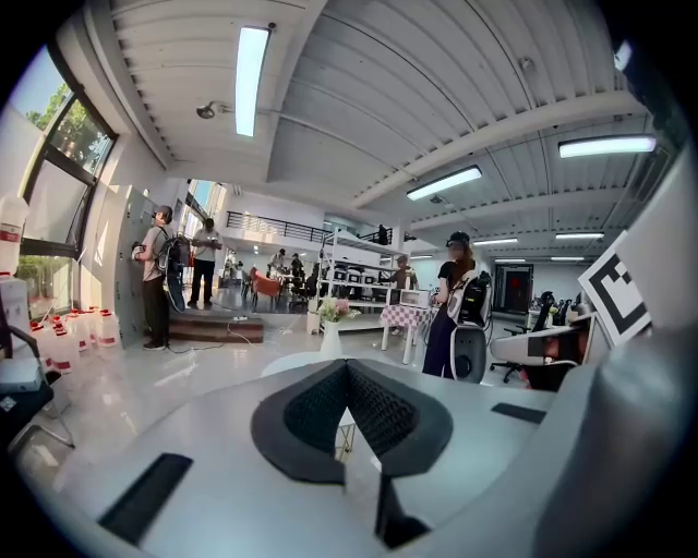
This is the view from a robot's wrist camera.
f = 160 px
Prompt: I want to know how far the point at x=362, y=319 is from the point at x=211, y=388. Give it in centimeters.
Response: Approx. 295.8 cm

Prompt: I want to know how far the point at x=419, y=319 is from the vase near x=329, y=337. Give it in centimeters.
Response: Approx. 166.5 cm

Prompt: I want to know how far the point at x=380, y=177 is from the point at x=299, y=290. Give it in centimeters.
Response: Approx. 285.5 cm

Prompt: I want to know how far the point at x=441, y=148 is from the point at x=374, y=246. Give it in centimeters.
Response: Approx. 210.6 cm

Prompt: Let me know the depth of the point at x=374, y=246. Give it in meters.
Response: Approx. 3.334 m

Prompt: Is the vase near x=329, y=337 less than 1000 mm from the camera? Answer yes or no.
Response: Yes

